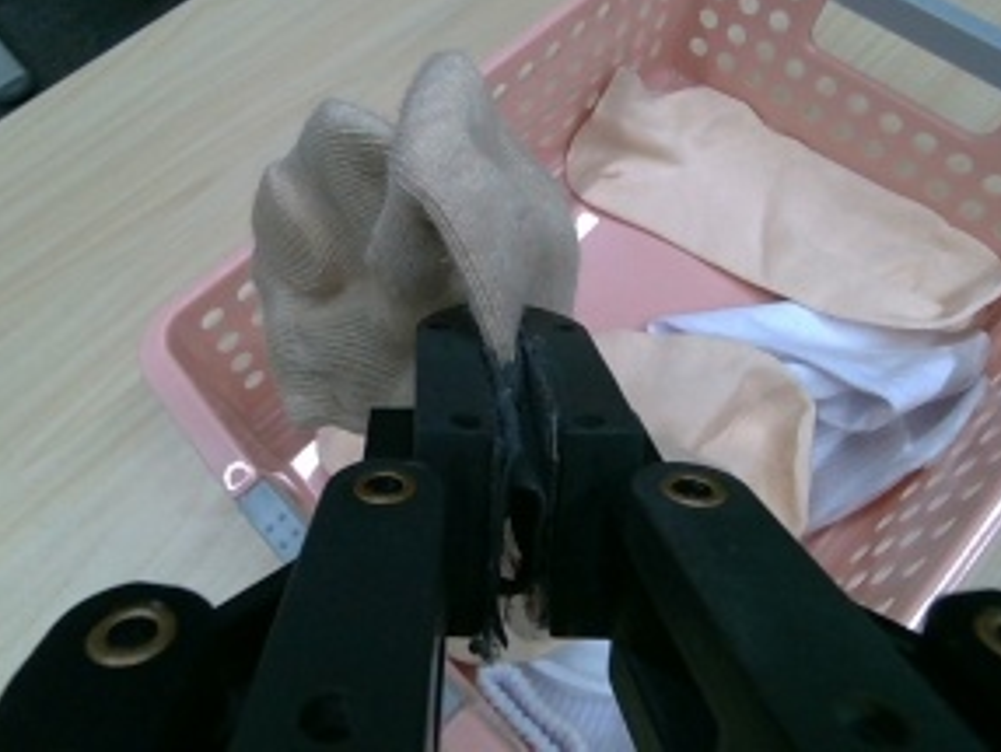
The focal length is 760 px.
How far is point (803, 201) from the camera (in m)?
0.329
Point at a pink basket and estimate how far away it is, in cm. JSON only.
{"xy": [701, 15], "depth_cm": 34.3}
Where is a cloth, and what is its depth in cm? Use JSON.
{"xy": [684, 166], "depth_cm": 34.3}
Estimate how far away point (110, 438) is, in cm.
31.0
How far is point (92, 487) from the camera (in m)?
0.301
